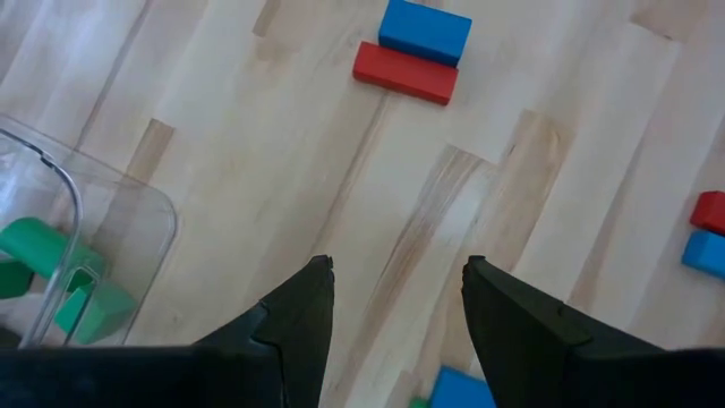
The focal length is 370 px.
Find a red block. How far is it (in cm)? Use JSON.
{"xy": [389, 68], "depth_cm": 26.7}
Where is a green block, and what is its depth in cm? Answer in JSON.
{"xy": [111, 304], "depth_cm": 26.6}
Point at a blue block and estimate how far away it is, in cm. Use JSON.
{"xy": [424, 32], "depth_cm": 25.3}
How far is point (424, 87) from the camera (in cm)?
26.6
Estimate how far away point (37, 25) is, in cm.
30.4
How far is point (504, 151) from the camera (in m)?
0.27
